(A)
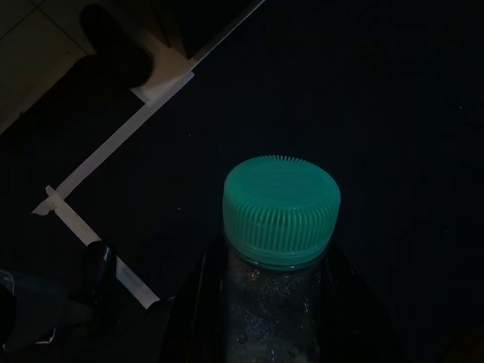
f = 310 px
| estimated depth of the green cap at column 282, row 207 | 6.4 cm |
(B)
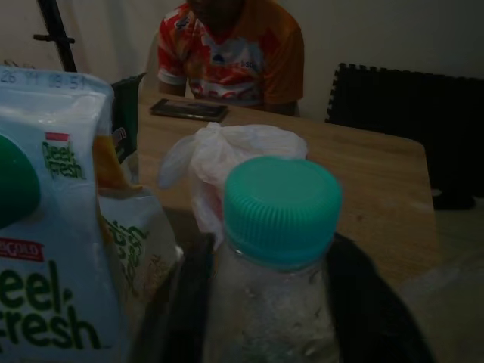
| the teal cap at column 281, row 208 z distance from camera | 6.7 cm |
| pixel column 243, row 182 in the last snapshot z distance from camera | 7.4 cm |
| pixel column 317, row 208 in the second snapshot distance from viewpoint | 6.8 cm |
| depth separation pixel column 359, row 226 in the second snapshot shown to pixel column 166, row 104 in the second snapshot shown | 37.4 cm |
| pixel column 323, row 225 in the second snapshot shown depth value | 6.9 cm |
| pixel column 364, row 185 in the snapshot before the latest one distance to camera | 63.6 cm |
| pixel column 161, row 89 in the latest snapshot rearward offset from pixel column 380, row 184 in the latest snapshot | 42.8 cm |
